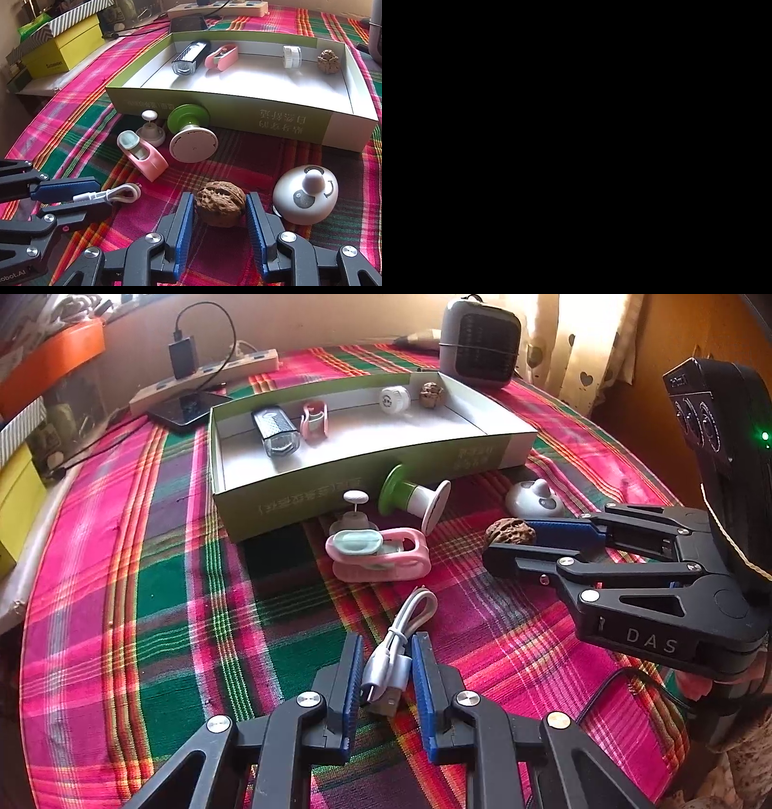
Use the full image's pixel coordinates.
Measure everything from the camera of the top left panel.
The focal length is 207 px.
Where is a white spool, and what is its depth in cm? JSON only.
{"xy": [291, 56], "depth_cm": 20.2}
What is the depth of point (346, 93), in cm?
18.4
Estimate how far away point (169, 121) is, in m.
0.15
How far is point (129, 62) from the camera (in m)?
0.30
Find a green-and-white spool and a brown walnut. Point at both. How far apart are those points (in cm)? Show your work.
Green-and-white spool: pixel (190, 136), depth ≈ 13.3 cm
Brown walnut: pixel (220, 202), depth ≈ 10.6 cm
Offset across the image ≈ 4.1 cm
Depth offset = 13.3 − 10.6 = 2.7 cm
Total distance = √(offset across the image² + depth offset²) = √(4.1² + 2.7²) = 4.9 cm
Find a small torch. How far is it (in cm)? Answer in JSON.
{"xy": [190, 57], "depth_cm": 22.1}
